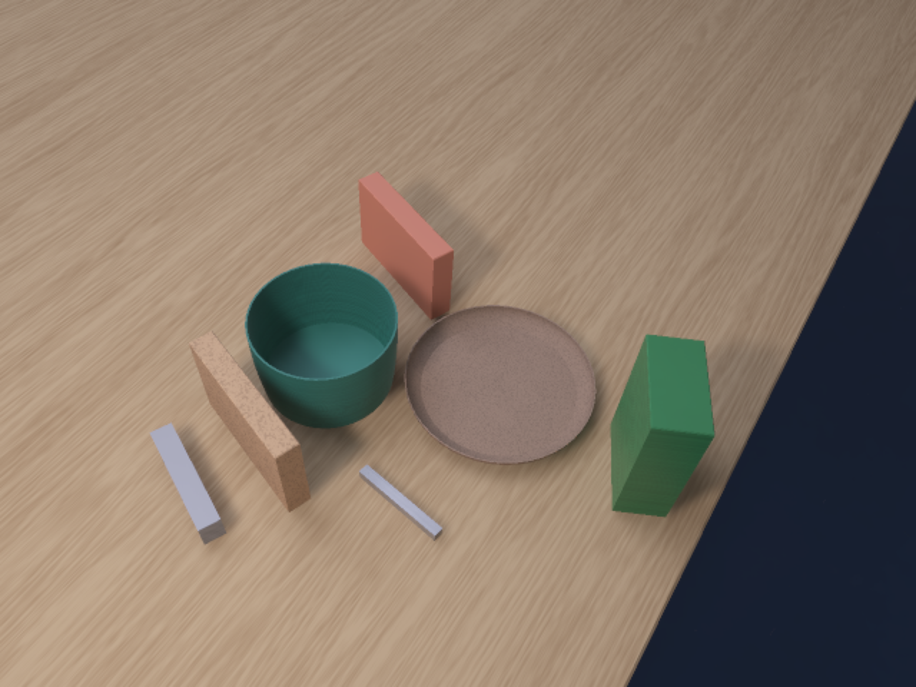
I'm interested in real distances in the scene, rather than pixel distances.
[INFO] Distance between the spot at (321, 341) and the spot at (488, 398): 15.4 centimetres
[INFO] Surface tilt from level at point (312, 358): 0°
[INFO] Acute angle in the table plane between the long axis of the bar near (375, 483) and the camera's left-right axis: 41°
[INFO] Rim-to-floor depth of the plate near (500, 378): 1.3 centimetres
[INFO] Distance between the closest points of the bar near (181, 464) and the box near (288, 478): 3.5 centimetres
